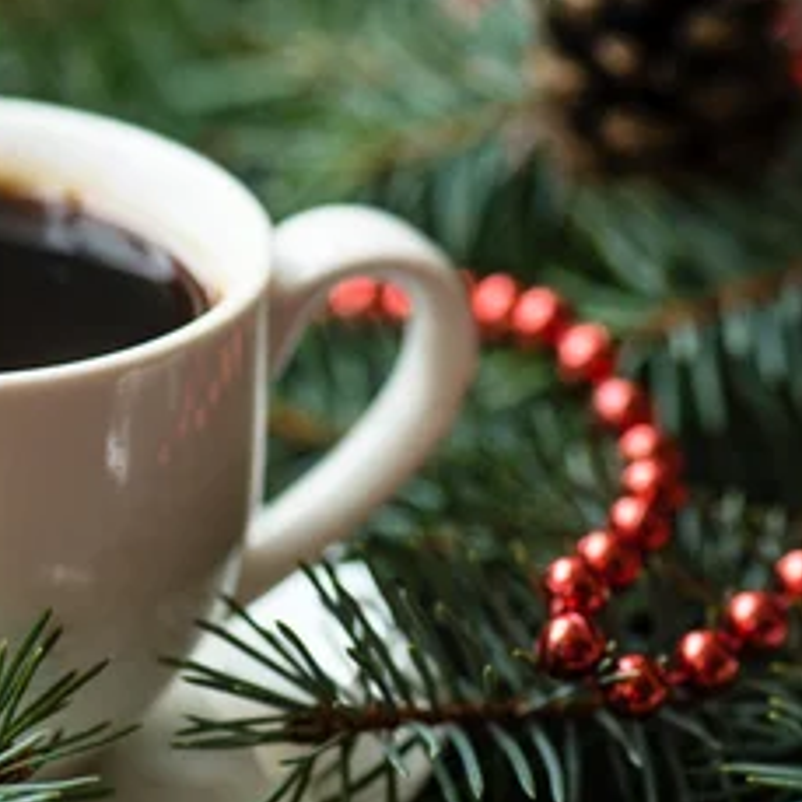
Taking depth into account, what's the distance between the cup handle near 393,408 and the white saucer near 131,775?
5.5 cm
What is the true 3D distance from the pine cone near 660,57 to the point at 516,593?
9.2 cm
What is the distance between the point at 432,204 and the point at 106,446, measured point to point?
13.3 cm
distance camera the white saucer
43.0 cm
From the camera's point of view, how much farther is the pine cone near 660,57 than the point at 106,446?
9.4 cm
Give the depth of the cup handle relative to the camera.
45.0 cm
Give me the range from the camera to the point at 443,190.
52.0 cm
